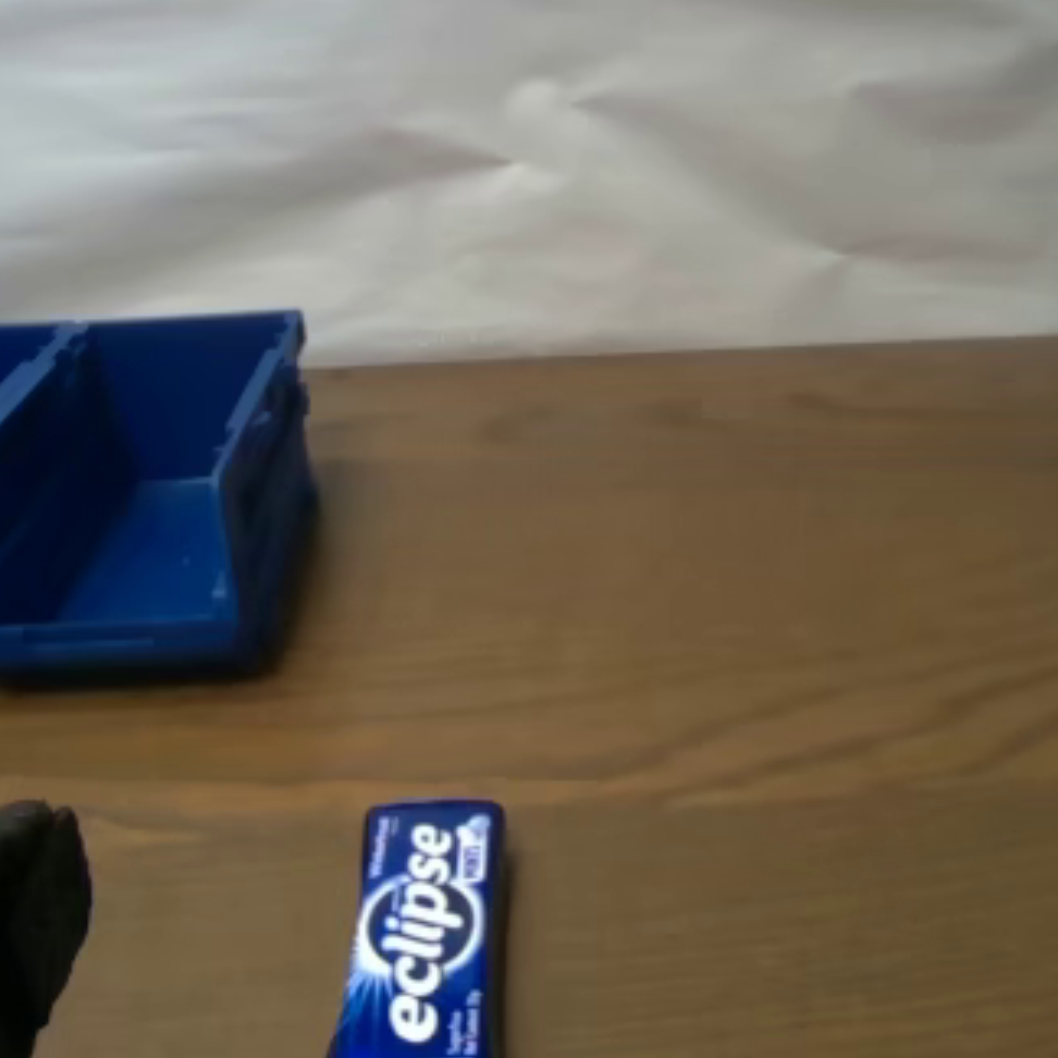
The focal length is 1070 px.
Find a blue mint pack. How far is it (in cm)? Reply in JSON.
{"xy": [435, 889], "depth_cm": 27.1}
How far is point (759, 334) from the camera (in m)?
0.63
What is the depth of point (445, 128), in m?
0.55
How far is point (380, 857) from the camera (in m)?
0.28
